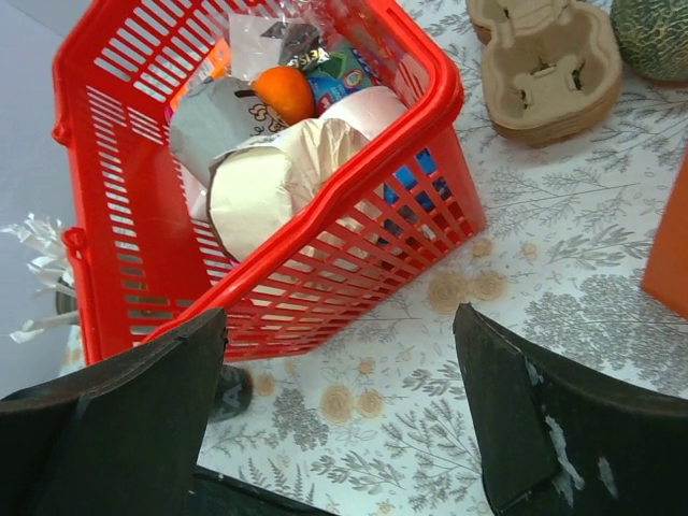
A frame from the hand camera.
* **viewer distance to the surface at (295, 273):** 11.8 inches
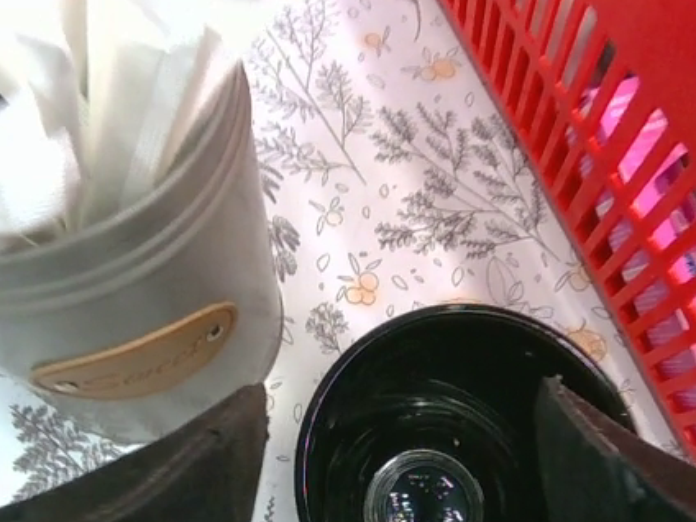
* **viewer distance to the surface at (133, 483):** 3.5 inches
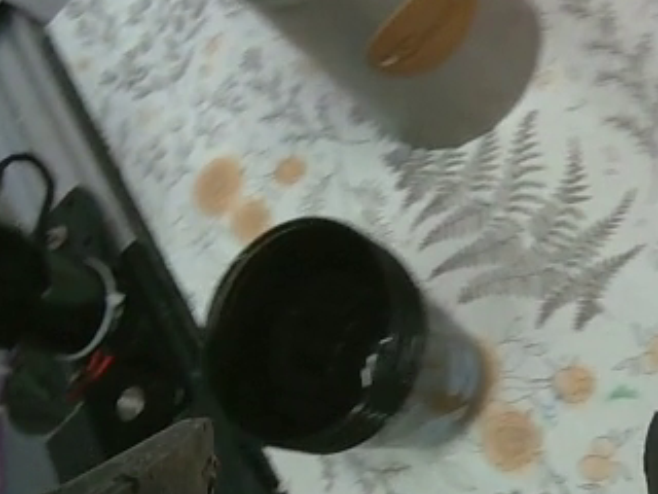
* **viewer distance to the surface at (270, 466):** 17.2 inches
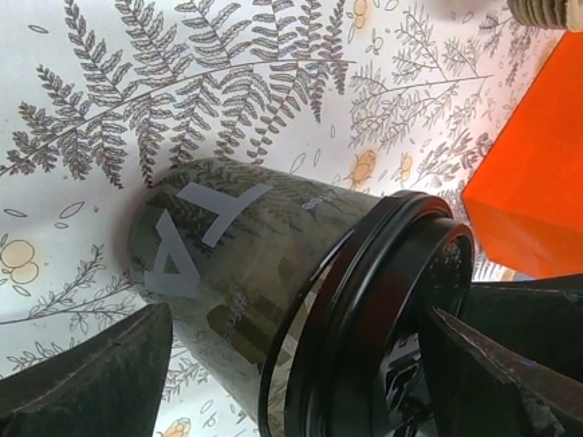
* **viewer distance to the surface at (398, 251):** 5.2 inches
